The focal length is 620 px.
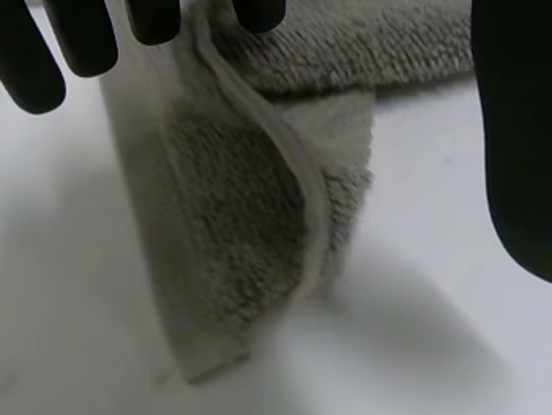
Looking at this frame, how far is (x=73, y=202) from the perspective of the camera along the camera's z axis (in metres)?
0.199

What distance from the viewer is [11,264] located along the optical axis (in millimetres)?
182

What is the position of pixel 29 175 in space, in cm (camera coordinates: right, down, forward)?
(-8.6, -1.1, 21.2)

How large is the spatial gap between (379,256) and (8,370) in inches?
3.94

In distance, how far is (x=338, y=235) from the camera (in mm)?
164

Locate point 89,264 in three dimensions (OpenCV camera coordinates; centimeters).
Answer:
(-5.4, 1.7, 17.8)

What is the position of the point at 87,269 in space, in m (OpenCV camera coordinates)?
(-0.055, 0.018, 0.177)

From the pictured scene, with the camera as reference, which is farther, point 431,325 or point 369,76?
point 369,76

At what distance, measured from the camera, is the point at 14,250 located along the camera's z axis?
18.7 centimetres

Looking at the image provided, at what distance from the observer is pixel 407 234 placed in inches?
6.62

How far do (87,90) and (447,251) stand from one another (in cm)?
15.5

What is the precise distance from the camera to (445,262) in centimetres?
16.0

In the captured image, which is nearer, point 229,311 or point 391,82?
point 229,311

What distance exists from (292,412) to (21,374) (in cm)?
7.0

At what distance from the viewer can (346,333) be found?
149 mm

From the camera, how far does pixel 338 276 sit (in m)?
0.160

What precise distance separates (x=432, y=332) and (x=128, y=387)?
0.073 meters

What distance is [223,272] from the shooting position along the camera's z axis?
16.0cm

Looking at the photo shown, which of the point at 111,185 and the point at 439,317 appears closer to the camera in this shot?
the point at 439,317

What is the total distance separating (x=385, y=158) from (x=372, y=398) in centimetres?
7.6
